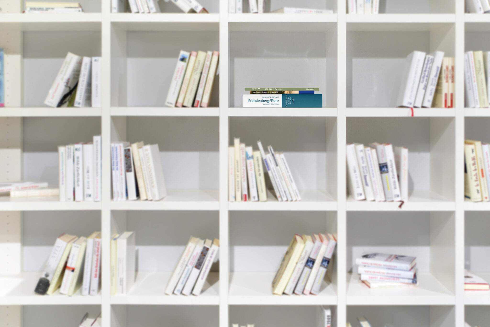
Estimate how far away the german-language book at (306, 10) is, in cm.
240.6
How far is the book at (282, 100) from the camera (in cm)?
238.5
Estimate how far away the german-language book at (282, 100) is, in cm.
238.5
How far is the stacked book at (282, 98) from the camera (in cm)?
238.5
